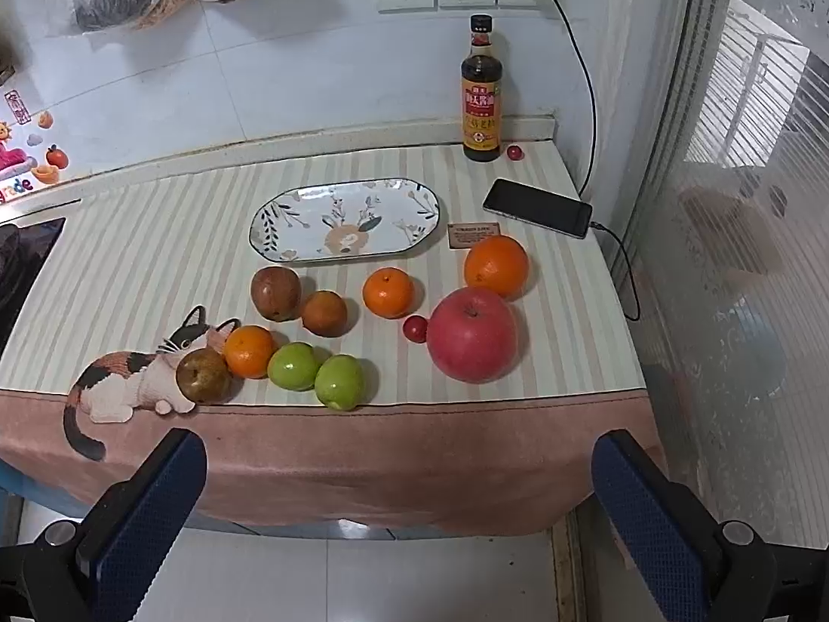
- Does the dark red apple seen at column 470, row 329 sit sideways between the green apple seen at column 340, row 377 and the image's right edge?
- Yes
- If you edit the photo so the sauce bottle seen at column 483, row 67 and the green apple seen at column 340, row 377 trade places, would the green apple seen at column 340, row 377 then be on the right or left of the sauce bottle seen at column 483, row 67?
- Right
